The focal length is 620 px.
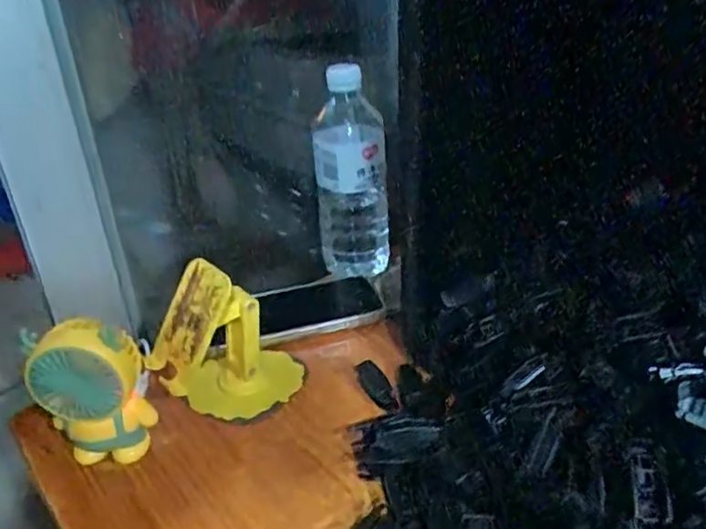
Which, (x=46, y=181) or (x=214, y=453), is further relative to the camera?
(x=46, y=181)

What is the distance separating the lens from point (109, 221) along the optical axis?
846 mm

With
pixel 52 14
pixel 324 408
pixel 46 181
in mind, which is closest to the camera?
pixel 52 14

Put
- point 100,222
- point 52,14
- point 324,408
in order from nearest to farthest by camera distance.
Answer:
1. point 52,14
2. point 324,408
3. point 100,222

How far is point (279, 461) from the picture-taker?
0.444 m

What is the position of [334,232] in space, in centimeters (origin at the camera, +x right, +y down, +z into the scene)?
(-2.0, -3.4, 65.4)

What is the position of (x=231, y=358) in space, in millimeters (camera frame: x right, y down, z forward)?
(-99, 77, 507)

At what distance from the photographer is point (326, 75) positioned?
1.872 ft

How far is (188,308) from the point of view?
458 mm

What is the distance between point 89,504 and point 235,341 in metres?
0.153

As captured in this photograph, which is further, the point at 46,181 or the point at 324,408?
the point at 46,181

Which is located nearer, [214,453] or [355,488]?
[355,488]

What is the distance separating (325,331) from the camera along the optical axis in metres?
0.553

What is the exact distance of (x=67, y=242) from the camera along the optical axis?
891 millimetres

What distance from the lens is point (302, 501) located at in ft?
1.333

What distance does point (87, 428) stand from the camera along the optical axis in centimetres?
41.7

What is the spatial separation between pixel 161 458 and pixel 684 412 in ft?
1.137

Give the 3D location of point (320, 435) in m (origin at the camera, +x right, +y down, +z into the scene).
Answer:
(-0.024, 0.125, 0.456)

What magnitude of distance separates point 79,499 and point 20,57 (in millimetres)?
354

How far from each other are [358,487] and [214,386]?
0.495ft

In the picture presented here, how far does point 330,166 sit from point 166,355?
0.842 ft

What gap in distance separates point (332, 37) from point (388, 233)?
0.698 ft

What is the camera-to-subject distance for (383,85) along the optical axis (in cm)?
59.7
